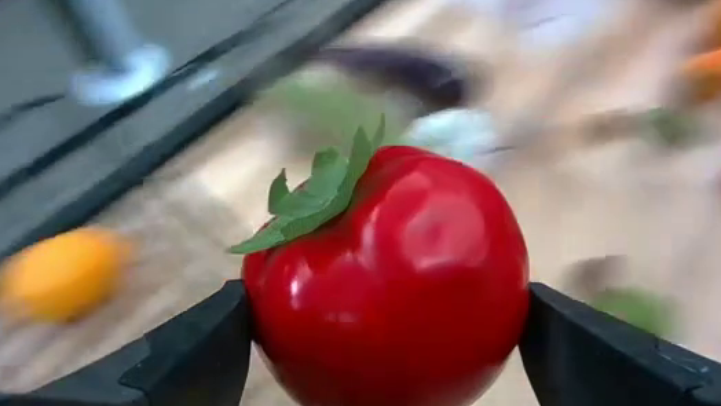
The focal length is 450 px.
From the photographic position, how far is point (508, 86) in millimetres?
458

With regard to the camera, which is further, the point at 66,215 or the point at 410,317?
the point at 66,215

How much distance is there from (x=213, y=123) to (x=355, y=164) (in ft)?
1.188

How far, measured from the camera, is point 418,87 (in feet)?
1.375

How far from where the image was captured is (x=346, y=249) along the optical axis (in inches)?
3.26

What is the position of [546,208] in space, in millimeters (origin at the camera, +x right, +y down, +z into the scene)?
(155, 5, 376)

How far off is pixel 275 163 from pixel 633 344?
35.5 cm

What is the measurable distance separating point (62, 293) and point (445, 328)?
292 millimetres

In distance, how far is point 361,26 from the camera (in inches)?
20.13

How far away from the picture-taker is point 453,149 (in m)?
0.353

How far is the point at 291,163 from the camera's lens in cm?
40.1

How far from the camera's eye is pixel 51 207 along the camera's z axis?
0.354m

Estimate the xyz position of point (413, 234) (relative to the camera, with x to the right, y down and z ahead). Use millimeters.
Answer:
(10, 6, 83)

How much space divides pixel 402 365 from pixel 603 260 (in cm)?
32.3

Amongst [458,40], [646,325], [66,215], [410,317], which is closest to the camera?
[410,317]

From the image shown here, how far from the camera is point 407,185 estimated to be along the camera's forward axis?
88 millimetres

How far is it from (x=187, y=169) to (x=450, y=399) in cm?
36.0

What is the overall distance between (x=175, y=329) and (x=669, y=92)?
522 millimetres

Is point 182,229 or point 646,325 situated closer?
point 646,325

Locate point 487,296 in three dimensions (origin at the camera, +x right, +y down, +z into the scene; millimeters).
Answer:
(24, 18, 85)

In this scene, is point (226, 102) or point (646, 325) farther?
point (226, 102)

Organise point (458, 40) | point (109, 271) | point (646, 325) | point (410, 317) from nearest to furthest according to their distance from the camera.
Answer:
point (410, 317)
point (646, 325)
point (109, 271)
point (458, 40)

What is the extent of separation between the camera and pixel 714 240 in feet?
1.178
